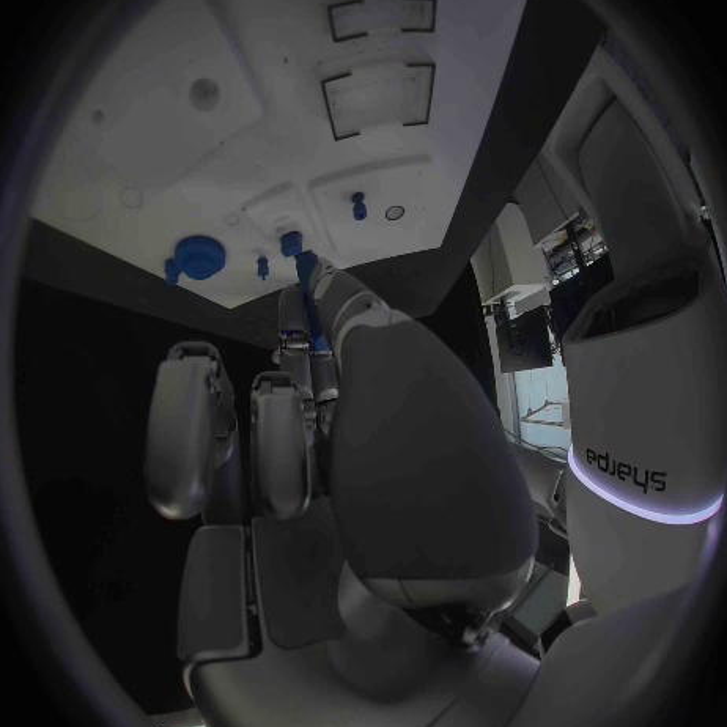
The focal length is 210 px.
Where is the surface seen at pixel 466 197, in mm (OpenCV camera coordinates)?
(126, -163, 212)

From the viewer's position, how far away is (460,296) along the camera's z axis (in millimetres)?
1408

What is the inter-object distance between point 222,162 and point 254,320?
0.34 m

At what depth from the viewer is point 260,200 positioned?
0.16m

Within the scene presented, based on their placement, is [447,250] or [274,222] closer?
[274,222]

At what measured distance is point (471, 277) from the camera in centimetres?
141.2

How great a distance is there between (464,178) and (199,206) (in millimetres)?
267

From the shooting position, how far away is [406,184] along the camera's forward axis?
0.18m

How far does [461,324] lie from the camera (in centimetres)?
141.2

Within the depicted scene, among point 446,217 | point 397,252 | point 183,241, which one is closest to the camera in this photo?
point 183,241

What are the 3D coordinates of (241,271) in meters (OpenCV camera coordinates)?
(-0.169, -0.103, 0.255)

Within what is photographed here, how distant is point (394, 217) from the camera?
8.85 inches

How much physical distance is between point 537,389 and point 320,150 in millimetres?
3954

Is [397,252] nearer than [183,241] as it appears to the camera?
No

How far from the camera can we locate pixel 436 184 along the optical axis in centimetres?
18.8

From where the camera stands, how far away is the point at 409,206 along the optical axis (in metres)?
0.21

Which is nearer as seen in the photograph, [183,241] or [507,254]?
[183,241]

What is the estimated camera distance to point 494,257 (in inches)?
52.06

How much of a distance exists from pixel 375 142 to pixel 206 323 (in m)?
0.42

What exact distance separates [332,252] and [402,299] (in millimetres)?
290

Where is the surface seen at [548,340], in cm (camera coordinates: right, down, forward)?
(128.3, -12.8, 114.3)

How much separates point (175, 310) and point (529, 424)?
4.15m

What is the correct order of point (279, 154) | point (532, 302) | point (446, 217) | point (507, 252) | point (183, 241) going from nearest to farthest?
point (279, 154), point (183, 241), point (446, 217), point (507, 252), point (532, 302)
